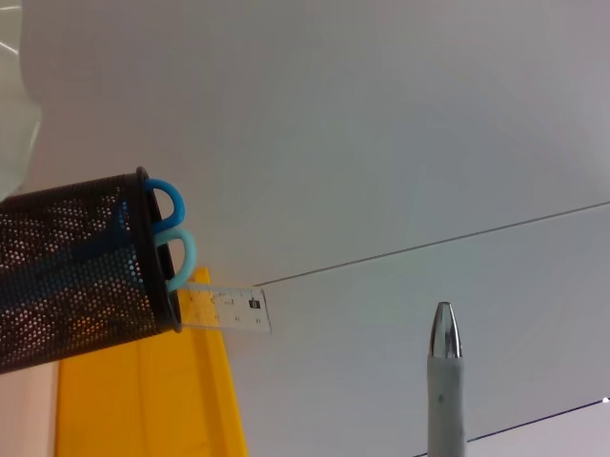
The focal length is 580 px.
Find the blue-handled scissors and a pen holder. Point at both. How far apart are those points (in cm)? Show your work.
Blue-handled scissors: pixel (172, 234), depth ~ 25.4 cm
Pen holder: pixel (67, 287), depth ~ 24.3 cm
Difference across the image ~ 4.7 cm
Depth difference = 25.4 - 24.3 = 1.1 cm
Straight-line distance = sqrt(difference across the image**2 + depth difference**2) = sqrt(4.7**2 + 1.1**2) = 4.8 cm
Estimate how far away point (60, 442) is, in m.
0.383
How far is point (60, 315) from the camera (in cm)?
24.7
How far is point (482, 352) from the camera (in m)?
0.686
